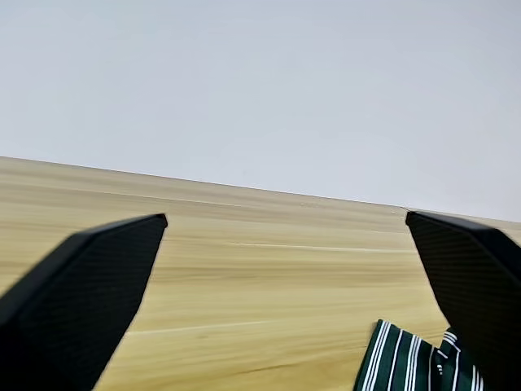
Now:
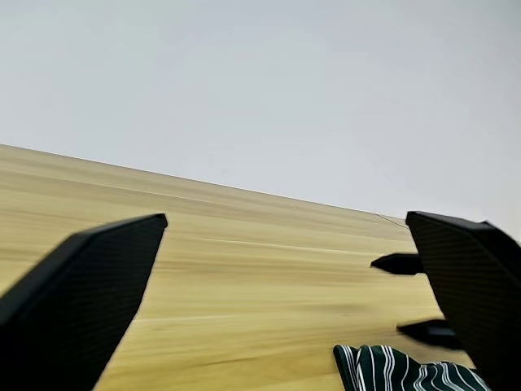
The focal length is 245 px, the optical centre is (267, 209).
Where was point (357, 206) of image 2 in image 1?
[381, 200]
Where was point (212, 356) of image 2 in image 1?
[253, 363]
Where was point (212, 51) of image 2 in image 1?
[228, 56]
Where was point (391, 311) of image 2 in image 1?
[425, 312]
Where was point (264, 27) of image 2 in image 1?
[278, 26]
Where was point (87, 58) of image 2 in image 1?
[111, 73]
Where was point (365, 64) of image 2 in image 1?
[384, 54]
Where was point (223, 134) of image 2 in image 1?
[242, 137]
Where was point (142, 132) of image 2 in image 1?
[166, 141]
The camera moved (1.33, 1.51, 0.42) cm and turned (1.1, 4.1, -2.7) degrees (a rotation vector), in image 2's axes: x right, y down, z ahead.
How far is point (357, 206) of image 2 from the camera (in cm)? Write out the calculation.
Match in image 1: (381, 200)
Lens distortion: small
Corrected for the turn = (381, 200) rotated by (-1.1, -4.1, 2.7) degrees = (360, 210)
Disparity in y = 210 - 206 = 4 px, too small to triangulate
Depth by eye: about 92.9 cm
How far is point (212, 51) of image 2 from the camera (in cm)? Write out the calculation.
Match in image 1: (228, 56)
Lens distortion: small
Corrected for the turn = (228, 56) rotated by (-1.1, -4.1, 2.7) degrees = (218, 58)
Disparity in y = 58 - 51 = 7 px, too small to triangulate
Depth by eye: about 62.6 cm
